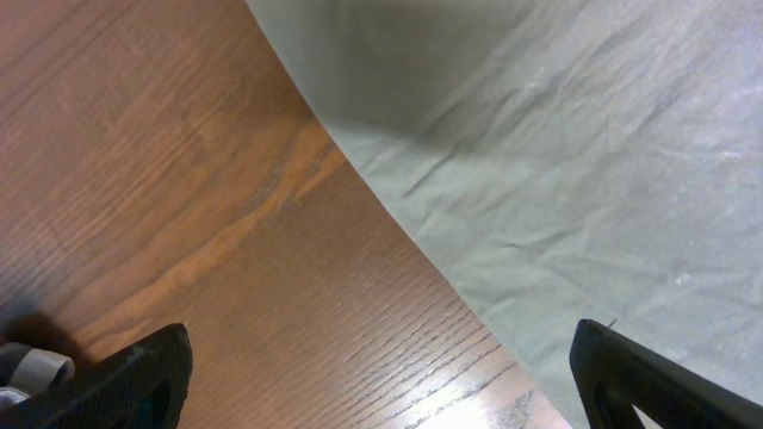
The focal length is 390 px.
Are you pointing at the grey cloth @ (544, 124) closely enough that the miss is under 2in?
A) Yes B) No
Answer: B) No
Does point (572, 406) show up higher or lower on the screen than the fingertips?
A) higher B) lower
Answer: B) lower
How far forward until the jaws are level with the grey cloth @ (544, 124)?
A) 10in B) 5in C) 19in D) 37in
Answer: B) 5in
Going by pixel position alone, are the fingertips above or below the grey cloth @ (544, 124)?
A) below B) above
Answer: A) below
